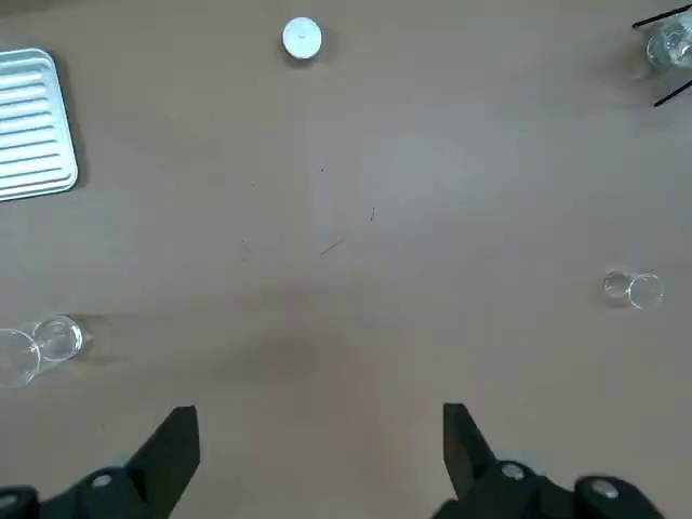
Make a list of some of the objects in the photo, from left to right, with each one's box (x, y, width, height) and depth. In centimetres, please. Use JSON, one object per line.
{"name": "white ribbed tray", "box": [0, 49, 78, 152], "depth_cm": 59.9}
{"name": "clear glass cup", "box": [0, 316, 85, 72], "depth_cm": 62.8}
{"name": "white round bottle cap", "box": [282, 17, 40, 42], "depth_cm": 55.6}
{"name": "clear glass cup", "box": [603, 271, 61, 38], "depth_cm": 63.5}

